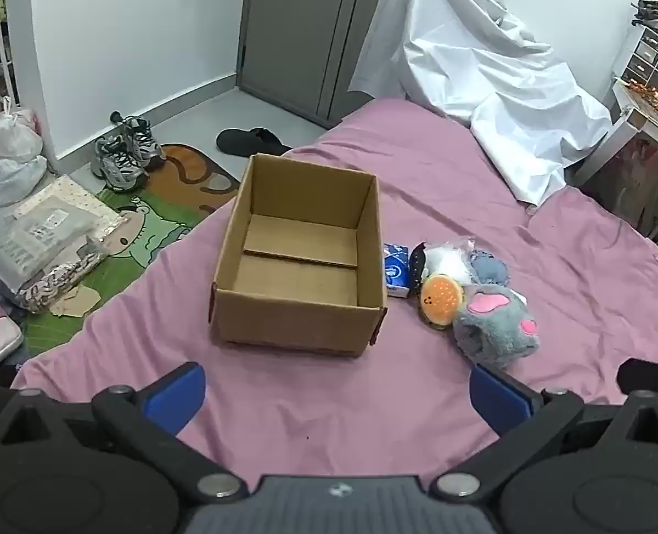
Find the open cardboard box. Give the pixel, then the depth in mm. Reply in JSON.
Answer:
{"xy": [299, 254], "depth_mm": 473}

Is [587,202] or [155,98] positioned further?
[155,98]

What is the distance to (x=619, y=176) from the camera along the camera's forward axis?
89.8 centimetres

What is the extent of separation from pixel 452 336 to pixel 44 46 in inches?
47.74

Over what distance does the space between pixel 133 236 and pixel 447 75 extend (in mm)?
871

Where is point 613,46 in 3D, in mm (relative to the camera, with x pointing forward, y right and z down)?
(806, 788, -618)

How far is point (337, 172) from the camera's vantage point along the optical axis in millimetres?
457

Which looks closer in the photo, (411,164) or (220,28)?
(411,164)

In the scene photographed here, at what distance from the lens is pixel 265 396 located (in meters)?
0.363

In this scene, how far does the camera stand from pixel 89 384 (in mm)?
319

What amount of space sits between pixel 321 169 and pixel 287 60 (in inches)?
48.29

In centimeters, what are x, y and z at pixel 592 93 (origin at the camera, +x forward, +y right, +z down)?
(91.8, 75.8, -50.4)

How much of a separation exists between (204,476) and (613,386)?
50.7 centimetres

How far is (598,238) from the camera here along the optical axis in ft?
1.992

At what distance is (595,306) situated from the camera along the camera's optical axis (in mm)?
492

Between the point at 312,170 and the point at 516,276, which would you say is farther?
the point at 516,276

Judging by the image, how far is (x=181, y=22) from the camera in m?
1.182

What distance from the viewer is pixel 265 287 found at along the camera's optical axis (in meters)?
0.438
